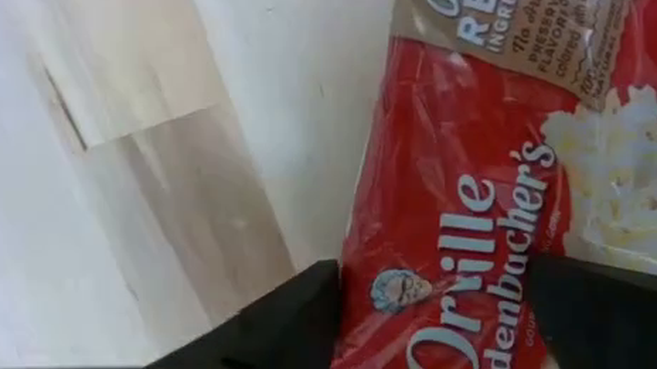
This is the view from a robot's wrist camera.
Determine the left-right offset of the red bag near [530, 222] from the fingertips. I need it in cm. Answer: right by 2.0
